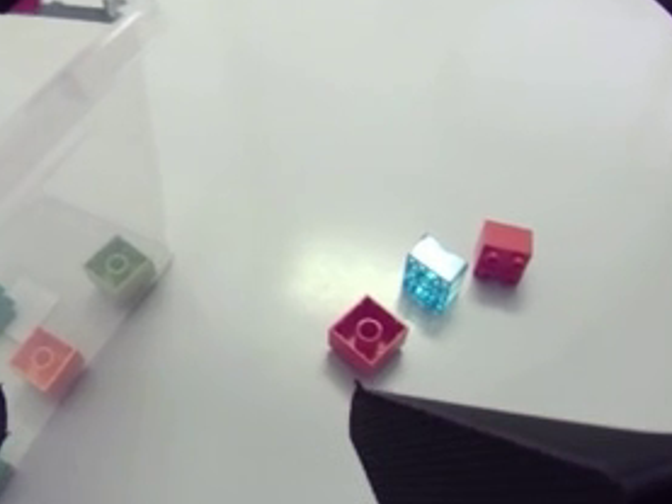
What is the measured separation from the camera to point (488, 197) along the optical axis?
37.9 centimetres

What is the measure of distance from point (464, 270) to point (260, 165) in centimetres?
16.8

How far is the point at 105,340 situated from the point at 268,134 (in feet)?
0.651

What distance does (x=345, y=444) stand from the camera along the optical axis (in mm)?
278

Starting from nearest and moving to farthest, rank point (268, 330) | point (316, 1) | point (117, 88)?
point (117, 88) → point (268, 330) → point (316, 1)

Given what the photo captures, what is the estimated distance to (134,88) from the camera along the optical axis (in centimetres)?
22.8

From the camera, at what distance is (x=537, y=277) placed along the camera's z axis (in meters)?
0.341

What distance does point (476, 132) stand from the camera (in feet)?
1.371

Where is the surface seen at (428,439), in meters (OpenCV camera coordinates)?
(0.015, 0.027, 0.079)

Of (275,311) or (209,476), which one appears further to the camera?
(275,311)

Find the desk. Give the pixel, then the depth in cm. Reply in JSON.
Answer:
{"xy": [396, 107], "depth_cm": 43.1}

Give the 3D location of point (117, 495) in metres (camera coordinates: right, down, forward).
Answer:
(-0.108, 0.130, 0.253)

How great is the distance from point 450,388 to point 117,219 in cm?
20.1

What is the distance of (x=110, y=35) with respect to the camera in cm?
18.9

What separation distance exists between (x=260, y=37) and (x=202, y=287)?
278 millimetres

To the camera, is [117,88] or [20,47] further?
[20,47]

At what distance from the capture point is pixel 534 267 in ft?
1.133

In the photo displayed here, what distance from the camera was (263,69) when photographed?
0.461 meters
